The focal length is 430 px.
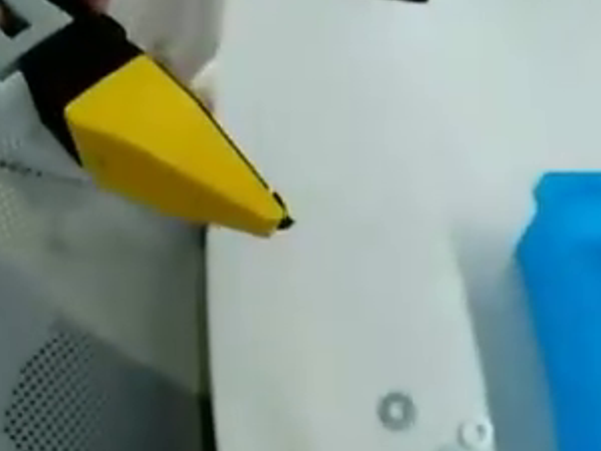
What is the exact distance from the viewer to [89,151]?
7.5 centimetres

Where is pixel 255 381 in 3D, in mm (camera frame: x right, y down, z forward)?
(-21, 69, 181)

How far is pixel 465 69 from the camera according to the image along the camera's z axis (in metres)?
0.275

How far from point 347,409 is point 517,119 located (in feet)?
0.684

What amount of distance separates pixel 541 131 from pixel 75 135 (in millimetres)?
262

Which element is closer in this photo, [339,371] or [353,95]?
[339,371]

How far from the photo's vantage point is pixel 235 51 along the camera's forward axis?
31.0 cm

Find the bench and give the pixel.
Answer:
(509, 67)

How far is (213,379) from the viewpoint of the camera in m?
0.184

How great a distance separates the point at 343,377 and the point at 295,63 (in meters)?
0.219

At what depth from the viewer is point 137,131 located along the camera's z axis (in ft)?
0.245

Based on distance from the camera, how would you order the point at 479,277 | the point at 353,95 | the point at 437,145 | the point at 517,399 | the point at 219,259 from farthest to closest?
the point at 353,95 → the point at 437,145 → the point at 219,259 → the point at 479,277 → the point at 517,399

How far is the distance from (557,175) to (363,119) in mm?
127

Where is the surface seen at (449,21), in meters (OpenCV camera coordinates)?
(0.116, -0.175, 0.309)

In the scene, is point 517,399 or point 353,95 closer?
point 517,399

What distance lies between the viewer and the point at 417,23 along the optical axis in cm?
30.9

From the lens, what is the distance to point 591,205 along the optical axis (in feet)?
0.555

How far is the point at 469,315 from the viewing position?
18.4cm
